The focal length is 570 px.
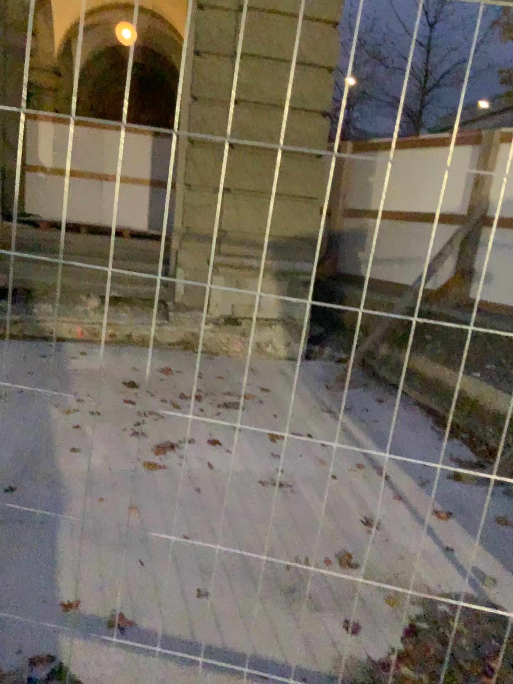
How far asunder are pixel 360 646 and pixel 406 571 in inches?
25.4

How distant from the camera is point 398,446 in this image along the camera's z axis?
482cm

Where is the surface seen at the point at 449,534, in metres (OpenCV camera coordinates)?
(1.09, 1.13, 3.19)

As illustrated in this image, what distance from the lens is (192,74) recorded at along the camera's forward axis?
1.11 metres

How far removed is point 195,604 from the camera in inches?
92.0

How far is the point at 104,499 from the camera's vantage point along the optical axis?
3.07 metres

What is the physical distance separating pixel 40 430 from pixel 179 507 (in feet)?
4.72

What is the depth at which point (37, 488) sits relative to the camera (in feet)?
10.3

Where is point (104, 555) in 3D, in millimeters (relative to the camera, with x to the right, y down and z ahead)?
(-691, 1011, 2584)

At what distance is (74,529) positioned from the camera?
9.09 ft

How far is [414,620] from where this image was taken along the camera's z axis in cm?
241

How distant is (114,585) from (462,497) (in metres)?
2.37

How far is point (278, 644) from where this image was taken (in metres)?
2.17

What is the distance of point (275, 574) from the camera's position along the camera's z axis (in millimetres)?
2609

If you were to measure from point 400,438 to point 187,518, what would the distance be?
2570mm

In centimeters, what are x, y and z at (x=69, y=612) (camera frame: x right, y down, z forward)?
(-72, 107, 219)
